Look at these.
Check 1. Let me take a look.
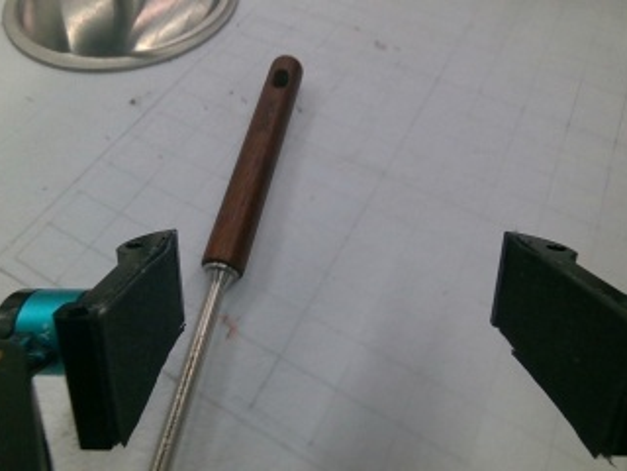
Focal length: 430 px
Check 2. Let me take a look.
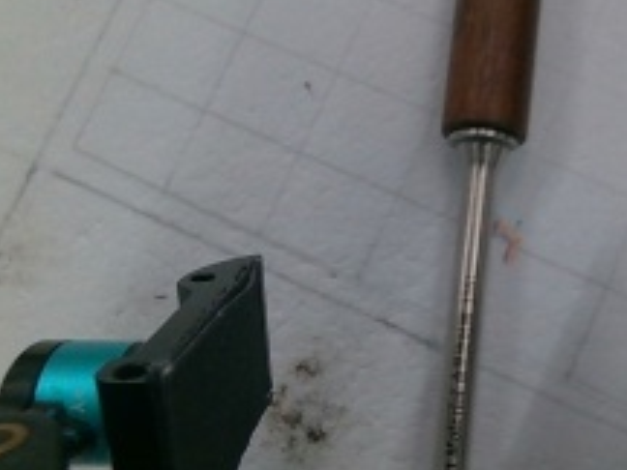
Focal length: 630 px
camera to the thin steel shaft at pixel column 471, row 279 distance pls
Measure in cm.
~12.5 cm

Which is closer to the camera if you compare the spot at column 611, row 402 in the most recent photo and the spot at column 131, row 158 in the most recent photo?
the spot at column 611, row 402 in the most recent photo

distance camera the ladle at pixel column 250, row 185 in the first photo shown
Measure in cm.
~17.9 cm

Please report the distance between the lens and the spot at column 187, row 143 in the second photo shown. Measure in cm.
~14.6 cm

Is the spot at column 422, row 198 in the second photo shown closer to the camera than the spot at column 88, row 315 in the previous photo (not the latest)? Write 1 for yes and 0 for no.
0

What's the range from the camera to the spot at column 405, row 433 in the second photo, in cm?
~12.5 cm

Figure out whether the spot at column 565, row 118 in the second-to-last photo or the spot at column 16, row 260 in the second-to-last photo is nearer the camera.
the spot at column 16, row 260 in the second-to-last photo

